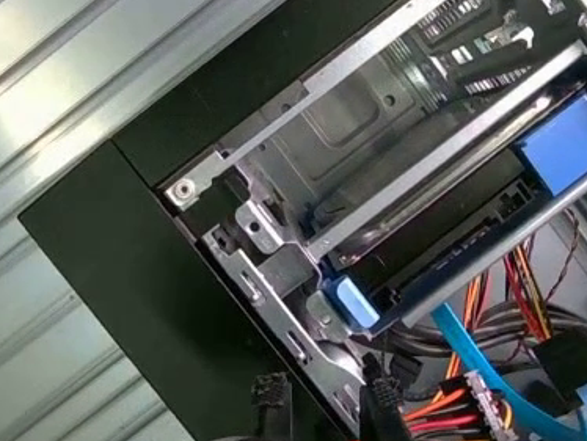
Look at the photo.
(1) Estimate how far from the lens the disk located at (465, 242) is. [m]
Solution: Around 0.199m.
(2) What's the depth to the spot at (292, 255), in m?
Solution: Around 0.199m.
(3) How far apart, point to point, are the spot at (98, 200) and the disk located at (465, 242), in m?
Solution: Around 0.113m.
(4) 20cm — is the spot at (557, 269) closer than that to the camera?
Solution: No.
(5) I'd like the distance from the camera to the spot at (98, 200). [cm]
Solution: Around 17.3cm.
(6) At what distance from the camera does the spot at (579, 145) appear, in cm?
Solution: Around 19.2cm.
